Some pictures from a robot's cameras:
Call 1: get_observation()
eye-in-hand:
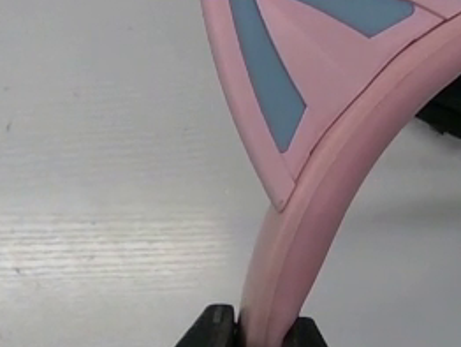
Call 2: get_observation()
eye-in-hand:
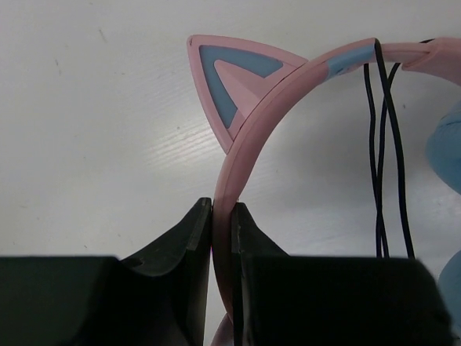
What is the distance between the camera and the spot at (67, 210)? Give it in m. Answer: approximately 0.370 m
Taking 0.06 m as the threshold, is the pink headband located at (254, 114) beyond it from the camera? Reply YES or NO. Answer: YES
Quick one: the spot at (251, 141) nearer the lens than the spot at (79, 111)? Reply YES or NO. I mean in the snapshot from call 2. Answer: YES
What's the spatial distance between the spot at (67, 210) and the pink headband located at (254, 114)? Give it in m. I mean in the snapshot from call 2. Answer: approximately 0.325 m
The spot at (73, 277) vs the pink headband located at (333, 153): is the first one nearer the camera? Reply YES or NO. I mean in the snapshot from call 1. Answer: NO
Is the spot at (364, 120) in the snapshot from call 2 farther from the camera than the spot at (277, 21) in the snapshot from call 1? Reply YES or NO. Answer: YES
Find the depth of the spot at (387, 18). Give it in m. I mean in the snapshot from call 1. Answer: approximately 0.132 m
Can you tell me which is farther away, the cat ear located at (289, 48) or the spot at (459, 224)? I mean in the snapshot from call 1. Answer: the spot at (459, 224)
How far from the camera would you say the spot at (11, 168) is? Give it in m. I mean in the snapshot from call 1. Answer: approximately 0.482 m
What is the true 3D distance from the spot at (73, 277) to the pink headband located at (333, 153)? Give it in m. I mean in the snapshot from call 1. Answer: approximately 0.372 m
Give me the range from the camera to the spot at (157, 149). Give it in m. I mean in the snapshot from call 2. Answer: approximately 0.329 m
